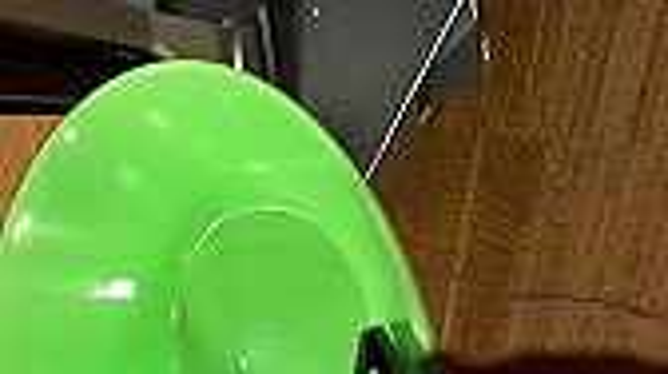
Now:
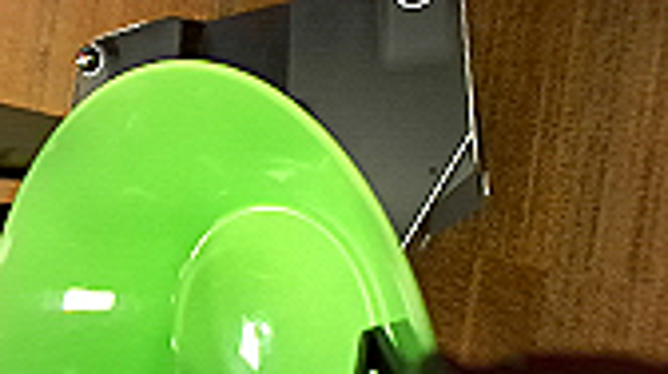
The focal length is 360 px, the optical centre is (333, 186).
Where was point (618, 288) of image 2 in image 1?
[617, 151]
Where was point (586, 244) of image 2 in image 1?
[588, 110]
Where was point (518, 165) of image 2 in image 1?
[522, 33]
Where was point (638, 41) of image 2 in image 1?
out of view
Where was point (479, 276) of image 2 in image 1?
[479, 153]
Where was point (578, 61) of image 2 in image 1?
out of view
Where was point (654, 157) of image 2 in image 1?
out of view
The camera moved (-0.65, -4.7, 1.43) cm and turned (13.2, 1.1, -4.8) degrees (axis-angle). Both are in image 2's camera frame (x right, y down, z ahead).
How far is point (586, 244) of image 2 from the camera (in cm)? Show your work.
Match in image 1: (588, 110)
Lens distortion: small
Without the rotation = (588, 110) rotated by (-13.2, -1.1, 4.8) degrees = (576, 215)
Shift in y = 215 − 244 = -29 px
Pixels from centre = 215 − 186 = 29 px
Depth = (focal length × move down − pixels from centre × move ahead) / shift = (360 × (-4.7) − 29 × 1.43) / (-29) = (-1692 − 41.47) / (-29) = -1733.47 / (-29) = 59.8 cm
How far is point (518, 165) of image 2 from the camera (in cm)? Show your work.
Match in image 1: (522, 33)
Lens distortion: small
Without the rotation = (522, 33) rotated by (-13.2, -1.1, 4.8) degrees = (510, 139)
Shift in y = 139 − 165 = -26 px
Pixels from centre = 139 − 186 = -47 px
Depth = (focal length × move down − pixels from centre × move ahead) / shift = (360 × (-4.7) − (-47) × 1.43) / (-26) = (-1692 − (-67.21)) / (-26) = -1624.79 / (-26) = 62.5 cm
